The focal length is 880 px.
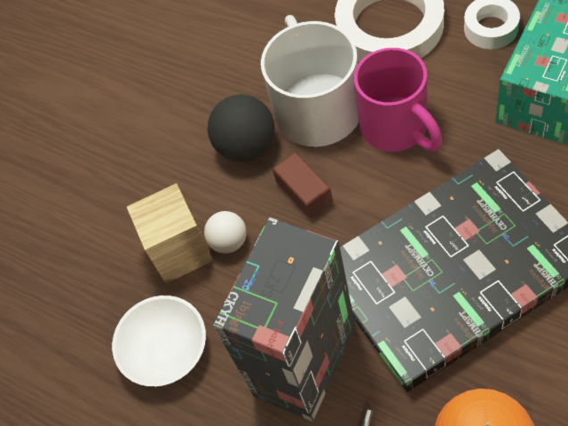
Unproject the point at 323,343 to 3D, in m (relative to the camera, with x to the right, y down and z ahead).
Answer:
(0.031, 0.104, 0.702)

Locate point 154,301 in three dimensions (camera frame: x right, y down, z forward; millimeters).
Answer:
(-118, 81, 809)

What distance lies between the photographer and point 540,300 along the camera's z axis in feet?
2.50

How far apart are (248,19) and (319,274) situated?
0.44 m

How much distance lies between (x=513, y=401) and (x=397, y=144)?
0.29m

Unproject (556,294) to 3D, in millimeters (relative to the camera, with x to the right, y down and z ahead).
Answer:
(237, 71, 776)

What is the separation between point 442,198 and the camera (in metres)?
0.81

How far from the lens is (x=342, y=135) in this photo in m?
0.89

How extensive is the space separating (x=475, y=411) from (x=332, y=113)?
12.54 inches

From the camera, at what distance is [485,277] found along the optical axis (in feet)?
2.53

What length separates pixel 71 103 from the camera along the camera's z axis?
0.97 meters

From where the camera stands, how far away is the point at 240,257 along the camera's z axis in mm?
842

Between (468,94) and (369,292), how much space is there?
0.812 feet

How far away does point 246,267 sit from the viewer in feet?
2.12

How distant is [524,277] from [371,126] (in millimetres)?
204

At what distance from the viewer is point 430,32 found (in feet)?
2.99

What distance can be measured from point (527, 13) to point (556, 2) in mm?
87

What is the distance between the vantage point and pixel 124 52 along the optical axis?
990 mm
